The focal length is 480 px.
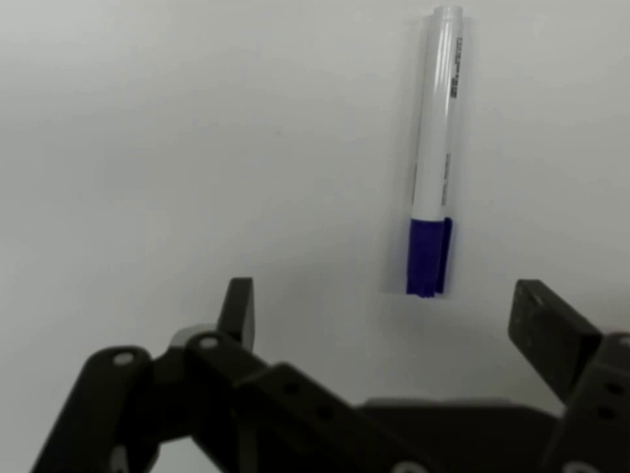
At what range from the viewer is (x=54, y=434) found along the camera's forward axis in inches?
3.31

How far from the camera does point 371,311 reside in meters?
0.25

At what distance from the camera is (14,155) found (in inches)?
10.10

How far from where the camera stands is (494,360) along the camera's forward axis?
250 millimetres

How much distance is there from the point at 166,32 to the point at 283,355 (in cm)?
17.8

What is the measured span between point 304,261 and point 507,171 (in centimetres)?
10.8

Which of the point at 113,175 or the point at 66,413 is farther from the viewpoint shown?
the point at 113,175

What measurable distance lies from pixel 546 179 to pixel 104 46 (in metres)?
0.23

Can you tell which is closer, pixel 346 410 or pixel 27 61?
pixel 346 410

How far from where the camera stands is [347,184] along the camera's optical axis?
0.24 m

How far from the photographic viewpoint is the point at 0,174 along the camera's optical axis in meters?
0.26

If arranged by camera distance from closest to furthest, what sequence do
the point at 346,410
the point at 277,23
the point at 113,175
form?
the point at 346,410, the point at 277,23, the point at 113,175

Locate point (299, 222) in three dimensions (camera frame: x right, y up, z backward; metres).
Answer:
(-0.008, 0.007, -0.248)

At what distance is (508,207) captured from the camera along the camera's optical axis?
0.777 feet

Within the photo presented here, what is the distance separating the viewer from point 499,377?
0.25 metres

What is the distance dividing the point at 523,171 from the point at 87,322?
0.24m

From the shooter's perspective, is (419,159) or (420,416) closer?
(420,416)

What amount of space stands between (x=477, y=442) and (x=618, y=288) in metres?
0.19

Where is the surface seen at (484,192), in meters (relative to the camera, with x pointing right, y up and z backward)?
(0.082, 0.021, -0.237)

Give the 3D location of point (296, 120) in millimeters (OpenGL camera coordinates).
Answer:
(-10, 58, -240)

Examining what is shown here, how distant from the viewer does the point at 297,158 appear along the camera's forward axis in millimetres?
243

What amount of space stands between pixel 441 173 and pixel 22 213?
226mm

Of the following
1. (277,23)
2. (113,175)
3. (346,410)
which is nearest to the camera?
(346,410)
